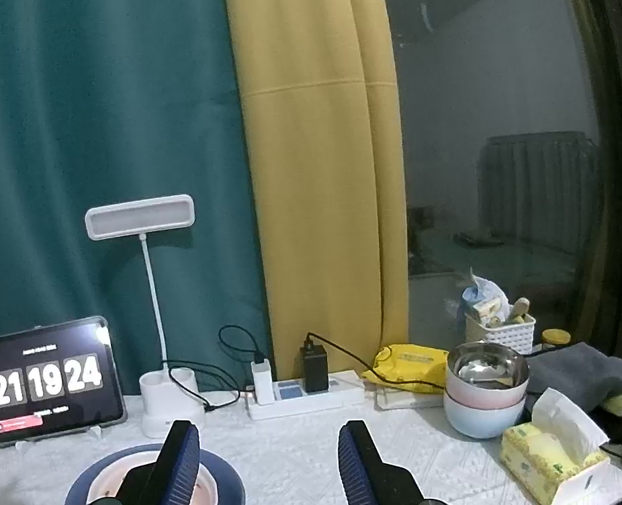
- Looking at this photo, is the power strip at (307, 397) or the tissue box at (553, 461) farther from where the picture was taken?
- The power strip
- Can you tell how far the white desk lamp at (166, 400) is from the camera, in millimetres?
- 584 mm
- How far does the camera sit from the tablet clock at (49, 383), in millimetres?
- 538 mm
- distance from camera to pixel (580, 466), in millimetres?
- 333 mm
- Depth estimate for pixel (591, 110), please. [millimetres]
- 1043 mm
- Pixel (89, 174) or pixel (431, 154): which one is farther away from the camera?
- Pixel (431, 154)
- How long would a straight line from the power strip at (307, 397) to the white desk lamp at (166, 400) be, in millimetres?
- 221 mm
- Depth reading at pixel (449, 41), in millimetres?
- 924 mm
